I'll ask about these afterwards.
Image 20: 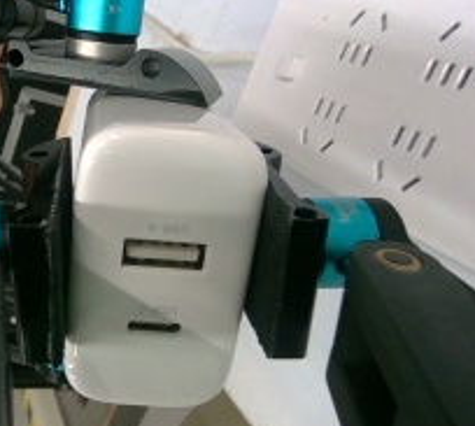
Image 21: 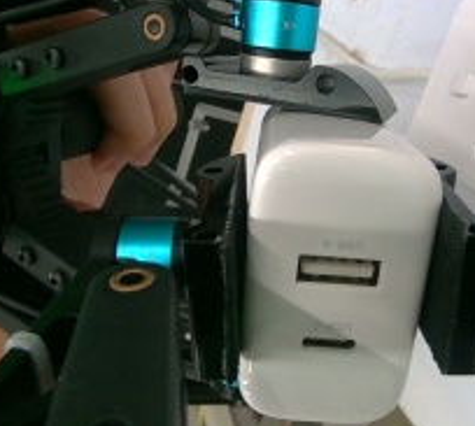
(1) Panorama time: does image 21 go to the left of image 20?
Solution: Yes.
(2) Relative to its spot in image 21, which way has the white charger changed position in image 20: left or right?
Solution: Left.
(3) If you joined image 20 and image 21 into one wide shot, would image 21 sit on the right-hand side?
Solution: No.
